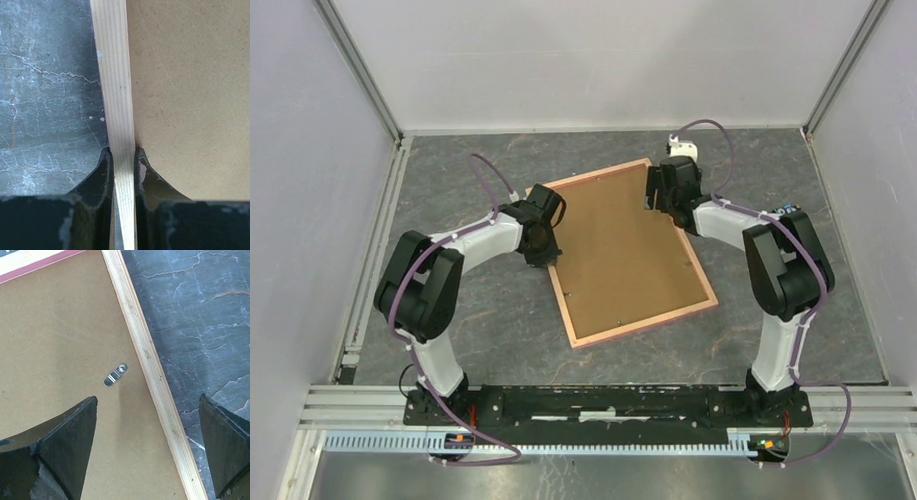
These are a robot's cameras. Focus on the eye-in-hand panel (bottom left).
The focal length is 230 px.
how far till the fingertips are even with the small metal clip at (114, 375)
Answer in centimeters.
The small metal clip at (114, 375) is 4.4 cm ahead.
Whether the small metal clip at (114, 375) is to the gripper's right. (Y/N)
N
